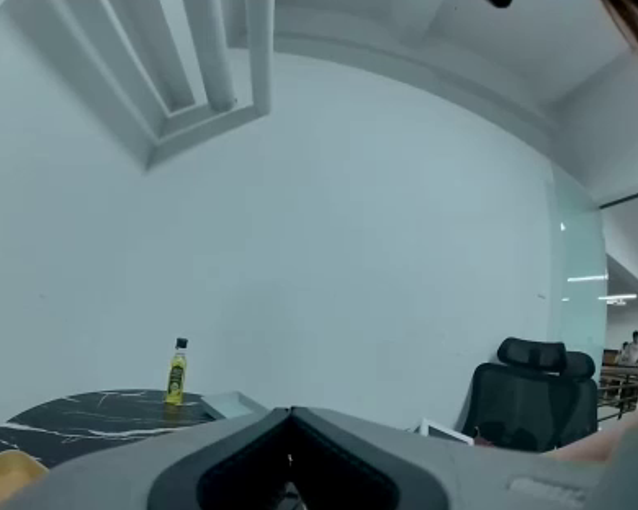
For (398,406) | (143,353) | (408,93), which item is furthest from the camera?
(408,93)

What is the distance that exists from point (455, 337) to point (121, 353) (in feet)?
5.238

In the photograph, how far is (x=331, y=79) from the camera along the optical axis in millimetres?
1343

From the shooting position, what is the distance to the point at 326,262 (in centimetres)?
109.0

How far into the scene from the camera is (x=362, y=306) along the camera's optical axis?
1.075 metres

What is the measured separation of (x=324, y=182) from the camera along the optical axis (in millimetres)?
1173

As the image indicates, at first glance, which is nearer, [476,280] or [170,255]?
[170,255]

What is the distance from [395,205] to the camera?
120.7 cm

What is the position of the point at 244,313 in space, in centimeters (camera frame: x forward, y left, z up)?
(98.9, 31.3, -24.2)

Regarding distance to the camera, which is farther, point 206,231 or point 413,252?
point 413,252

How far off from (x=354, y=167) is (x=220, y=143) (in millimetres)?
672

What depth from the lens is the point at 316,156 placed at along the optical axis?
47.17 inches

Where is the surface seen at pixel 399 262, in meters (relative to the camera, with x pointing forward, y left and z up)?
(1.148, -0.380, -0.030)

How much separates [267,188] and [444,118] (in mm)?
1200

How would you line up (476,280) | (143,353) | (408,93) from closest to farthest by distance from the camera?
(143,353) → (476,280) → (408,93)

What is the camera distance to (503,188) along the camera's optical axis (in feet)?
4.520

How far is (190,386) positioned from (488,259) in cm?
162.0

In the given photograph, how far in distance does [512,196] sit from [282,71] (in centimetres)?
158.2

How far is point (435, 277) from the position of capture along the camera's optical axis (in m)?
1.165

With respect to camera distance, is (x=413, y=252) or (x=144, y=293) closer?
(x=144, y=293)

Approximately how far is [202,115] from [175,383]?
128.3cm

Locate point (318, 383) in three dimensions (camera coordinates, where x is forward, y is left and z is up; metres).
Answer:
(0.974, -0.004, -0.550)

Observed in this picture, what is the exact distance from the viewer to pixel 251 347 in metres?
0.962
